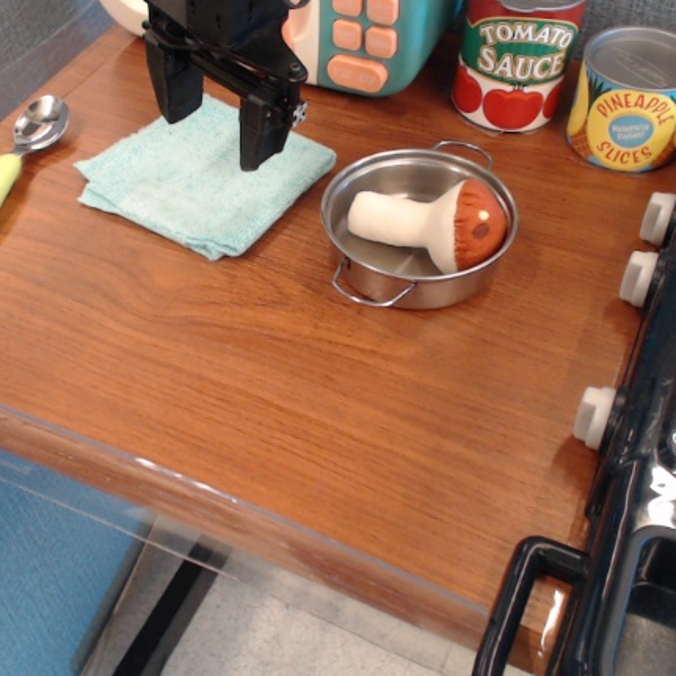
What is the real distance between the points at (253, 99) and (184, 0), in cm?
6.7
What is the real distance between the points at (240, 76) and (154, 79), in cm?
5.5
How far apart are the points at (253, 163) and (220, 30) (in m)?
0.070
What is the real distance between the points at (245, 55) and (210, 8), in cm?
2.6
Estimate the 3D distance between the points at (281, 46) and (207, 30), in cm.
3.5
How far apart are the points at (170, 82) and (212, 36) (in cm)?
5.3
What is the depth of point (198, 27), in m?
0.452
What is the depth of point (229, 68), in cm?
47.0
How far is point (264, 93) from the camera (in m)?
0.454
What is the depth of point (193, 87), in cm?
51.2
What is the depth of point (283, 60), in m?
0.448
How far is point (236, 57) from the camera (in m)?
0.449
